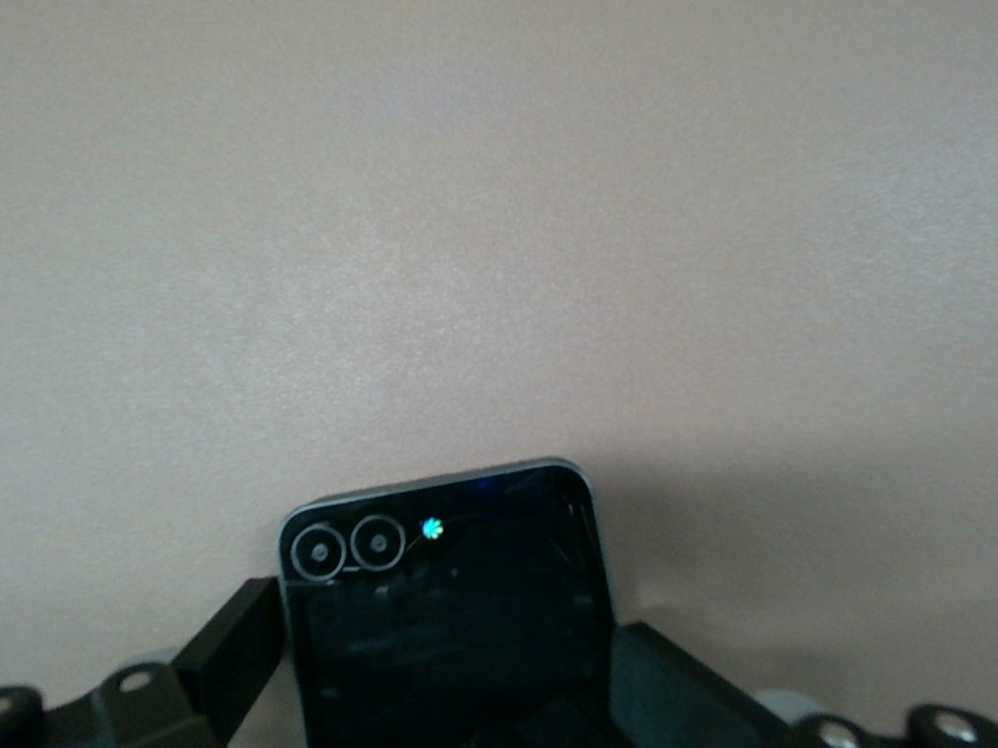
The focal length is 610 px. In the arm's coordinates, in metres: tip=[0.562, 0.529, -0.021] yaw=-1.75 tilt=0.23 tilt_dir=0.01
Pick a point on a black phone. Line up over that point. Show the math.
Black phone: at (448, 608)
Going straight down, the gripper lands at: (463, 596)
Offset right in the picture ≈ -0.001 m
Offset up in the picture ≈ 0.004 m
Picture right, in the arm's axes = (cos(yaw), sin(yaw)) = (cos(-1.75), sin(-1.75)) = (-0.178, -0.984)
Picture up, in the arm's axes = (-sin(yaw), cos(yaw)) = (0.984, -0.178)
Move = offset right × picture right + offset up × picture up = -0.001 × (-0.178, -0.984) + 0.004 × (0.984, -0.178) = (0.004, 0.000) m
Target = tip + move = (0.562, 0.529) + (0.004, 0.000) = (0.566, 0.529) m
Length of the move = √(0.004² + 0.000²) = 0.004 m
Already lined up (within 0.02 m)? 0.004 < 0.02, so yes
